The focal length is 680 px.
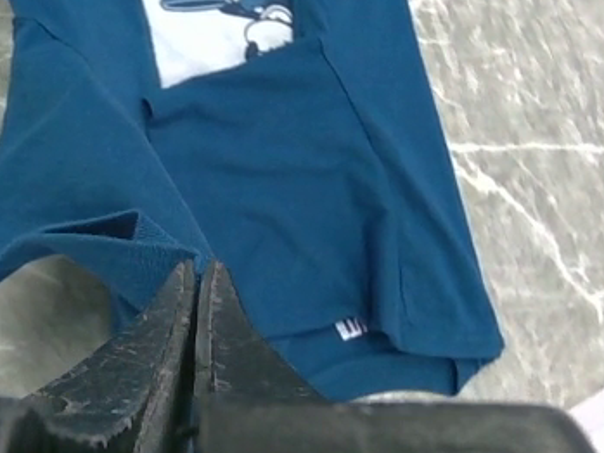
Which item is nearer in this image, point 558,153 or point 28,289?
point 28,289

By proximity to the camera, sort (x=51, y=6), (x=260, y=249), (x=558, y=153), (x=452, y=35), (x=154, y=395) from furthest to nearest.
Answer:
(x=558, y=153), (x=452, y=35), (x=260, y=249), (x=51, y=6), (x=154, y=395)

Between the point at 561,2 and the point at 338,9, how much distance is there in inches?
9.20

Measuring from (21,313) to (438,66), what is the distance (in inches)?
13.15

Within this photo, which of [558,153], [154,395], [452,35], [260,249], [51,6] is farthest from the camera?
[558,153]

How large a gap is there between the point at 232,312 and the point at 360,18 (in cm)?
38.1

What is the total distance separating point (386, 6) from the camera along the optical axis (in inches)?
18.58

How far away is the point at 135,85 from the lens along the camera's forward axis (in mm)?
376

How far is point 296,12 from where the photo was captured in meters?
0.437

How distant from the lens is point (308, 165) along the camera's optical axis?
42.8 centimetres

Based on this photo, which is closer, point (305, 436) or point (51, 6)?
point (305, 436)

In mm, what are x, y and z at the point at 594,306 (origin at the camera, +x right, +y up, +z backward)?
(226, -62, -558)

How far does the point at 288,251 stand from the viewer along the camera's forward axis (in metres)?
0.416

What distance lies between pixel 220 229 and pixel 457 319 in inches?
6.81

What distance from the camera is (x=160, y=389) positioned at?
8.0cm

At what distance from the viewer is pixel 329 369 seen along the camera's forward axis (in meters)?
0.424

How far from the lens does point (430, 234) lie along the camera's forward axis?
0.464 m

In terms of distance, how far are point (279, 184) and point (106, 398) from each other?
1.130 ft

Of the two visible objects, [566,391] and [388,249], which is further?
[566,391]

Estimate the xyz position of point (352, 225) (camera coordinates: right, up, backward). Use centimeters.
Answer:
(3.1, 0.1, -43.8)

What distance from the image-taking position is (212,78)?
0.401 meters

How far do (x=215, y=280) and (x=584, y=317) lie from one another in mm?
486

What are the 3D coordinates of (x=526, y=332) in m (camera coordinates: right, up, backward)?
(0.162, -0.077, -0.519)
